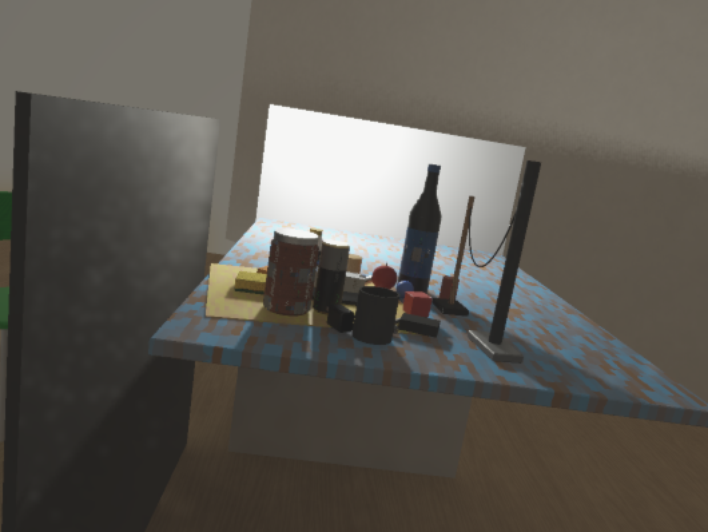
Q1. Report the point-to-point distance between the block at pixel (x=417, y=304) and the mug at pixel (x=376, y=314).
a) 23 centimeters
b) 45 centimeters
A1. a

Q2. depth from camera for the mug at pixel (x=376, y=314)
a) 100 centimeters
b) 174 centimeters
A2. a

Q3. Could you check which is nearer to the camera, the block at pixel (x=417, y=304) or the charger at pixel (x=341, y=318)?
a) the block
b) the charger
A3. b

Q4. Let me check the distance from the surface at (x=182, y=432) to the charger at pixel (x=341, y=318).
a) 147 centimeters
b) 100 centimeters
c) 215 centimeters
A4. a

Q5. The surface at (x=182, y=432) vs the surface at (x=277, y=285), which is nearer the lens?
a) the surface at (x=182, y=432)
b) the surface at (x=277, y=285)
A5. b

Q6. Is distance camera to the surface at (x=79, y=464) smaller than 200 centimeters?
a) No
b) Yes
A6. b

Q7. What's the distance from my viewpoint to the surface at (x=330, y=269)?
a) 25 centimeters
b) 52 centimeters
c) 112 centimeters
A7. c

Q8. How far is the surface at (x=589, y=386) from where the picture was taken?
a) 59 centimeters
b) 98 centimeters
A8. b

